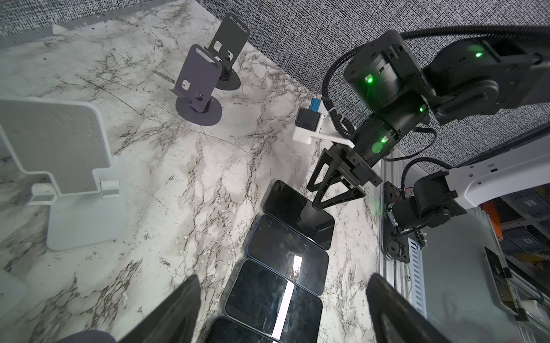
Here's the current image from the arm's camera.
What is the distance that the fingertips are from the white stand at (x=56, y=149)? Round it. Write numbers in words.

Twenty-four centimetres

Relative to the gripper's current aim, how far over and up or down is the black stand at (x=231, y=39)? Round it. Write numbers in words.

Left ten centimetres, up fifteen centimetres

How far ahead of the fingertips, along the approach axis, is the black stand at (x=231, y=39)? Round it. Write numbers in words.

Thirty-nine centimetres

